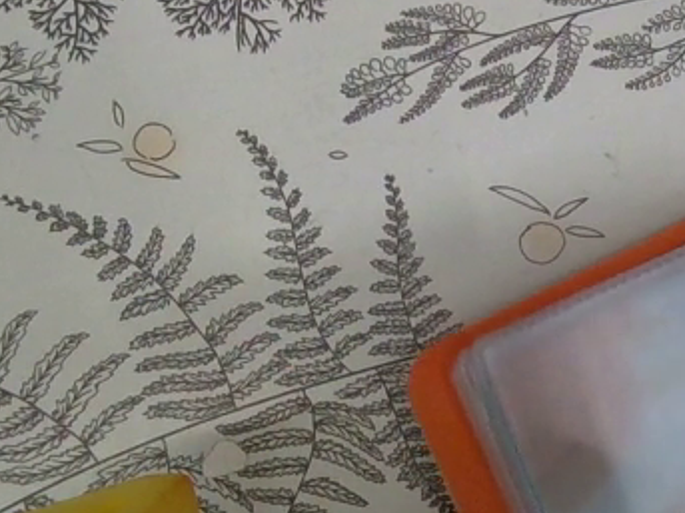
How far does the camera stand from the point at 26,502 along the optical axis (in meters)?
0.139

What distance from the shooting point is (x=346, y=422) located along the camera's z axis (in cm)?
13.8

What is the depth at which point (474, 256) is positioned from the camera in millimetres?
141

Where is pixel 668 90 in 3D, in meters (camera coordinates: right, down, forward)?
(0.063, -0.032, 0.144)

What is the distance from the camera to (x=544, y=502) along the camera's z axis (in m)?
0.125

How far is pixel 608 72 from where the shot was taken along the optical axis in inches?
5.70

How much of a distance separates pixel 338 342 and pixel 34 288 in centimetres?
5.4

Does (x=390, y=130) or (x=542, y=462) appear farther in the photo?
(x=390, y=130)

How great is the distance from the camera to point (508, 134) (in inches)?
5.67

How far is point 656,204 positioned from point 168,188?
9.0 centimetres

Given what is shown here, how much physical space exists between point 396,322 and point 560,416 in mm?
33

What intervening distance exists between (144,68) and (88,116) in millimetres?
13

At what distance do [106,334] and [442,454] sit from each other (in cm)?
6.2

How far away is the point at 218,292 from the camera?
14.2 centimetres

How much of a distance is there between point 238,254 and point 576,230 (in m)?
0.062

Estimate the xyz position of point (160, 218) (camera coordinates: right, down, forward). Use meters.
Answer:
(-0.032, -0.007, 0.144)

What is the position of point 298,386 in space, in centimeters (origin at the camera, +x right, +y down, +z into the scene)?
(-0.7, 2.3, 13.9)

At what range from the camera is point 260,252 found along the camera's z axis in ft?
0.469

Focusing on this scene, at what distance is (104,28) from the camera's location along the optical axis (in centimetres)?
15.0

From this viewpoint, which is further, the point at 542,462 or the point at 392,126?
the point at 392,126
